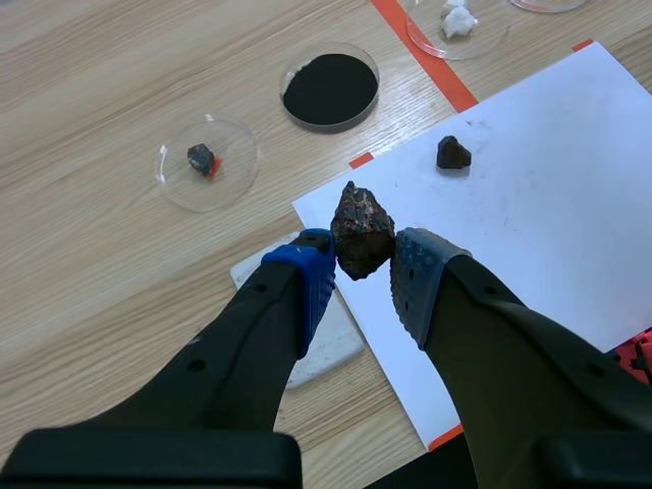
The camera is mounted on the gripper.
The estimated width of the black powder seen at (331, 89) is 8 centimeters.
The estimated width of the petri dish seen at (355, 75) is 9 centimeters.
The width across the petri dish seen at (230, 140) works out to 9 centimeters.
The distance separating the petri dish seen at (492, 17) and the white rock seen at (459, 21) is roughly 4 centimeters.
